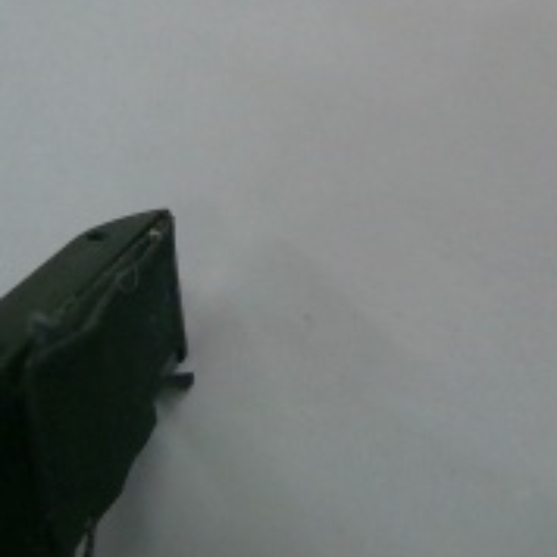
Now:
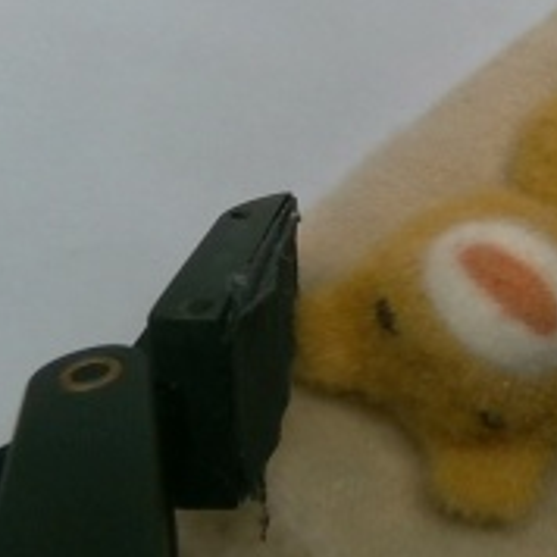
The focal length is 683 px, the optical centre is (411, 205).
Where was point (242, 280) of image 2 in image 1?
on the gripper
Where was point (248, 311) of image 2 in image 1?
on the gripper
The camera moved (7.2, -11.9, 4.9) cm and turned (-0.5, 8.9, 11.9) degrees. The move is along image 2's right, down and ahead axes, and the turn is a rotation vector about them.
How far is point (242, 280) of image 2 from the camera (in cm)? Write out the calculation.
Match in image 1: it moves with the camera, so can't triangulate
Estimated depth ≈ 7.2 cm
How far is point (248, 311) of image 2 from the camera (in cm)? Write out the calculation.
Match in image 1: it moves with the camera, so can't triangulate
Estimated depth ≈ 7.0 cm
